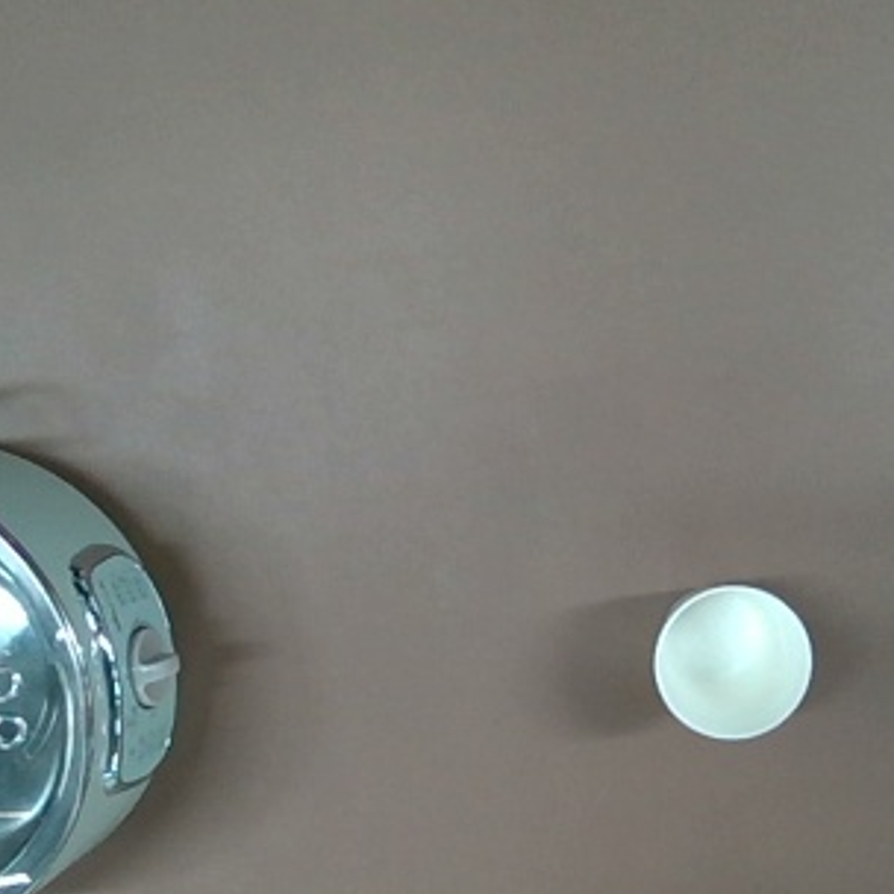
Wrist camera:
[request] What gripper opening do I need for the white cup at (733,660)? Answer in a sentence.
[reply] To fit around the white cup at (733,660), the fingers should spread 8 cm.
[request] Find the depth of the white cup at (733,660). Answer in a sentence.
[reply] In camera coordinates, the white cup at (733,660) has a depth of 61 cm.
